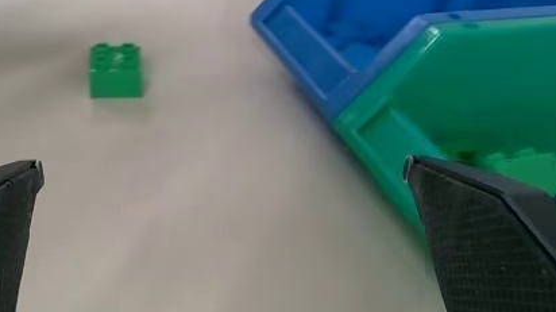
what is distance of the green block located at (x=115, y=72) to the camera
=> 30.1 centimeters
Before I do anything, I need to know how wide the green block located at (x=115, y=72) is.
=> 3.0 centimeters
